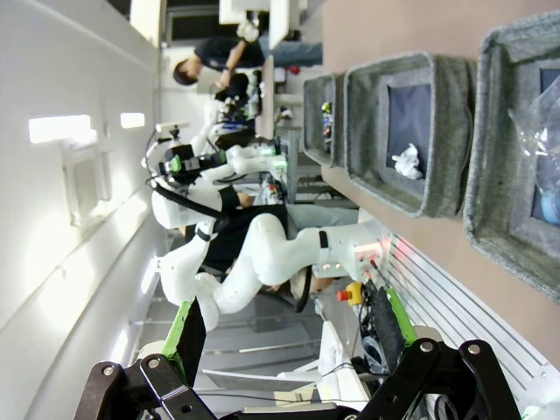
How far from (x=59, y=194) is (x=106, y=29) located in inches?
87.38

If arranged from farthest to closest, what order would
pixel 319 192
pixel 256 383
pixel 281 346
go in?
1. pixel 281 346
2. pixel 319 192
3. pixel 256 383

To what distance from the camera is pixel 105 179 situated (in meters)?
3.099

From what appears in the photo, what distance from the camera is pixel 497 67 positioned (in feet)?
0.805

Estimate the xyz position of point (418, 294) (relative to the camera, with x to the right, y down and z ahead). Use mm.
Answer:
(359, 195, 751)

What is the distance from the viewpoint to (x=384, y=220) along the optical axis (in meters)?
0.646

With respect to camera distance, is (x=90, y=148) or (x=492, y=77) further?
(x=90, y=148)

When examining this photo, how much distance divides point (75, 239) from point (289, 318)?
2.917 meters

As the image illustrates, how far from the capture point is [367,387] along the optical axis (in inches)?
35.71

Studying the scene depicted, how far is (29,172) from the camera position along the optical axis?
5.721 ft

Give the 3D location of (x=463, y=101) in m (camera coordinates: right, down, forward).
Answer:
(0.231, -0.146, 0.335)

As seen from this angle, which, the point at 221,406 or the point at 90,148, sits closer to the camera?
the point at 90,148

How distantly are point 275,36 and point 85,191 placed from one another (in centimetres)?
218.3

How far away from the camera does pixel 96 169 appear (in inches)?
114.67

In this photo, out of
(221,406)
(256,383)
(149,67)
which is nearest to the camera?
(256,383)

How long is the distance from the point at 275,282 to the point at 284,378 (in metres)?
0.312

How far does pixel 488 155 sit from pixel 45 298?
98.24 inches

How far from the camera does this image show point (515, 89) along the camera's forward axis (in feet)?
0.845

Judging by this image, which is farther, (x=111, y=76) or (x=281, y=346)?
(x=281, y=346)

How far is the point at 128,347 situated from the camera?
3166 mm

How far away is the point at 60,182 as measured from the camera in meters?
2.195

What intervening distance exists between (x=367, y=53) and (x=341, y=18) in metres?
0.220

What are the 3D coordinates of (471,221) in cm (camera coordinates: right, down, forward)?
(19.7, 0.4, 28.7)
